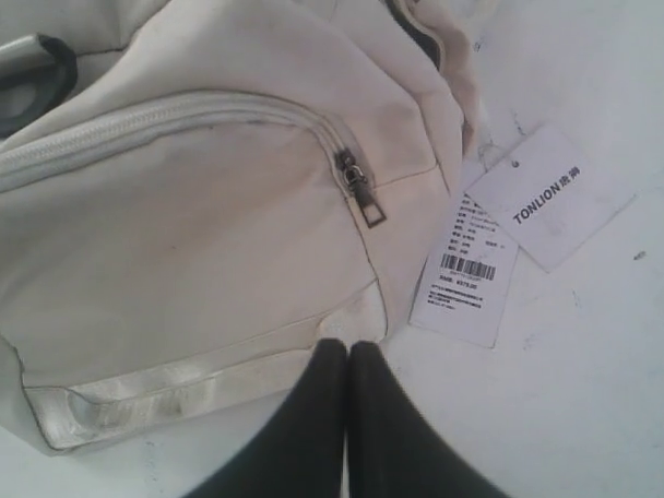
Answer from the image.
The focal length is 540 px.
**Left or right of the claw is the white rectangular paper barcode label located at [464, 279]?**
right

